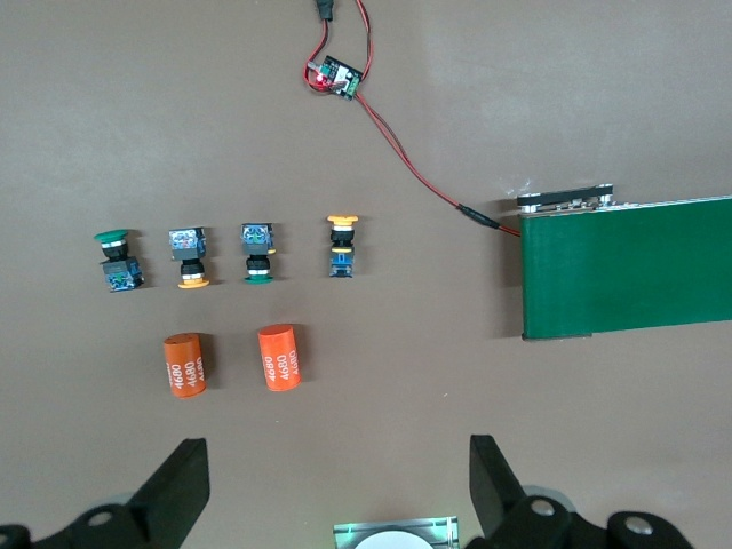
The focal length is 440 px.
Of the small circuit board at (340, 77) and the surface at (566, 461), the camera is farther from the surface at (566, 461).
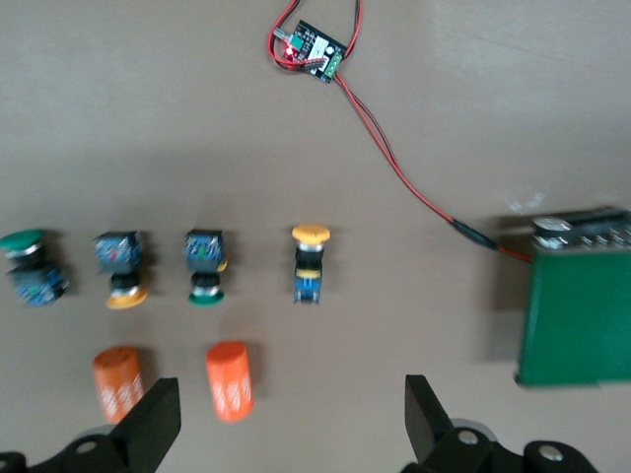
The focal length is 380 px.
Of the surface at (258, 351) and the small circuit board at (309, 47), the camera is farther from the surface at (258, 351).
